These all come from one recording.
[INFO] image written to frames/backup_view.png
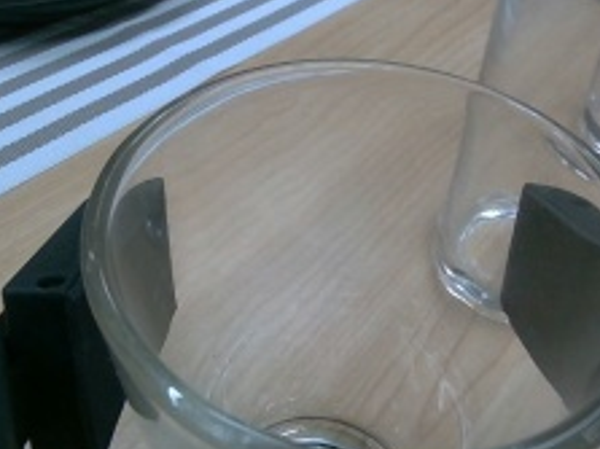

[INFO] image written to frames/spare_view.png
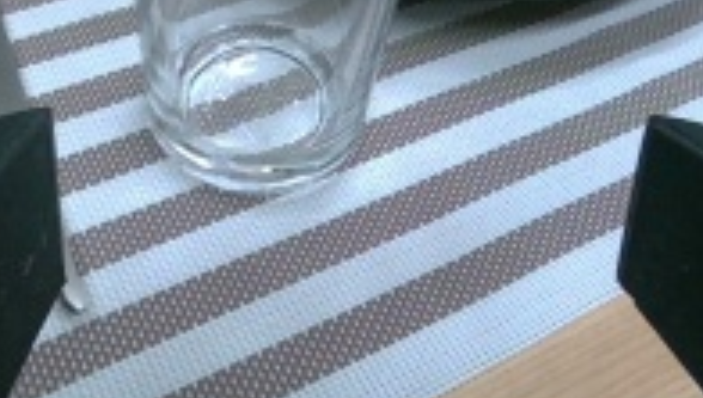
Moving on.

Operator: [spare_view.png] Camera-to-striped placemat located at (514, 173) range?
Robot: Approximately 21.1 cm.
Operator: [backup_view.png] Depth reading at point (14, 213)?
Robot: Approximately 21.5 cm.
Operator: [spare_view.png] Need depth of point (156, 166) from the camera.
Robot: Approximately 19.6 cm.
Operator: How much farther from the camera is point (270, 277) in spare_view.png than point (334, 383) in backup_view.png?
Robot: 3.4 cm.
